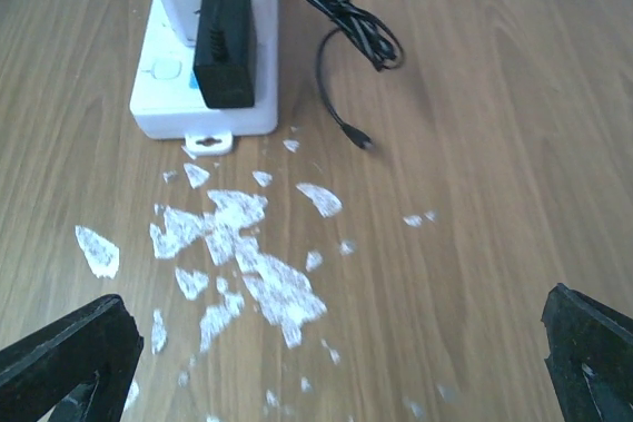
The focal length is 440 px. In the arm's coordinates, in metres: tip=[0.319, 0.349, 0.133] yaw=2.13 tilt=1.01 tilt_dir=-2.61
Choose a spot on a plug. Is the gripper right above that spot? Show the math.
Plug: at (224, 55)
Spot straight below the gripper: (330, 379)
Offset right in the picture ≈ -0.051 m
Offset up in the picture ≈ 0.128 m
Picture right, in the arm's axes = (cos(yaw), sin(yaw)) = (cos(2.13), sin(2.13)) = (-0.531, 0.848)
Picture up, in the arm's axes = (-sin(yaw), cos(yaw)) = (-0.848, -0.531)
Move = offset right × picture right + offset up × picture up = -0.051 × (-0.531, 0.848) + 0.128 × (-0.848, -0.531) = (-0.081, -0.111) m
Target = tip + move = (0.319, 0.349) + (-0.081, -0.111) = (0.238, 0.238) m
Length of the move = √((-0.081)² + (-0.111)²) = 0.137 m
Lined up (within 0.02 m)? 0.137 ≥ 0.02, so no
